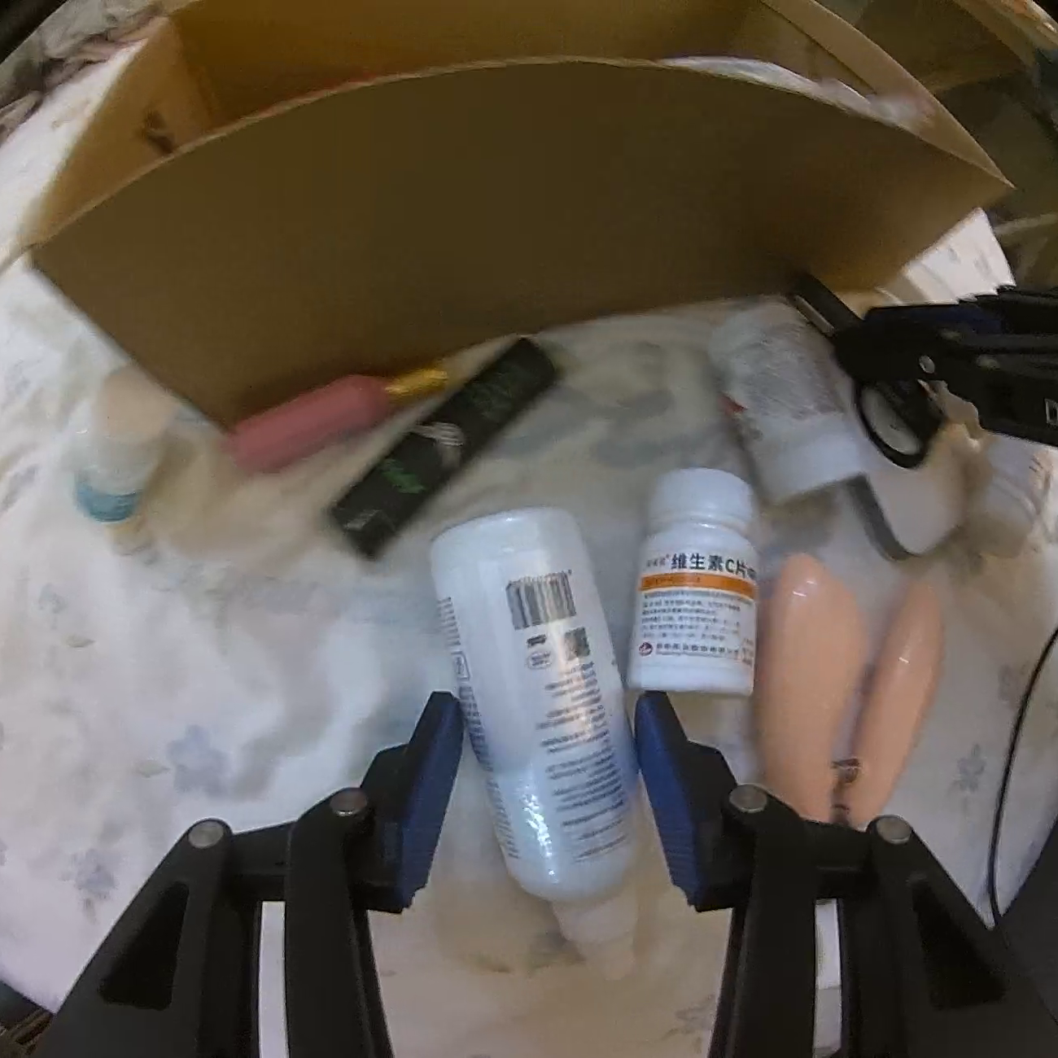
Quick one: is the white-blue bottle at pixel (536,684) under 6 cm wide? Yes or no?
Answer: Yes
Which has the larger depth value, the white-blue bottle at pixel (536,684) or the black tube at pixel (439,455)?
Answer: The black tube is the farther one.
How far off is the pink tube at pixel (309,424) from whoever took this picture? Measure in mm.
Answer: That's 131 mm.
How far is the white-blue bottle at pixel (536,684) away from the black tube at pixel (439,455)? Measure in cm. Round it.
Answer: Around 7 cm, point to point.
